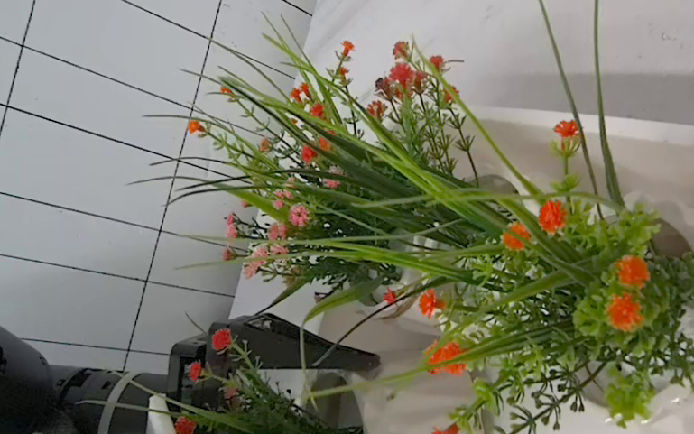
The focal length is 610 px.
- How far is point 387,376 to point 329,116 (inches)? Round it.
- 5 in
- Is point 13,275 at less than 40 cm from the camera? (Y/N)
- N
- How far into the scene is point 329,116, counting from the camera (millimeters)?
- 297 mm
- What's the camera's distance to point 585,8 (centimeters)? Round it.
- 38 cm
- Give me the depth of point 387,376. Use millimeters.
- 340 mm
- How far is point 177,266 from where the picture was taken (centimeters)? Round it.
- 86 cm
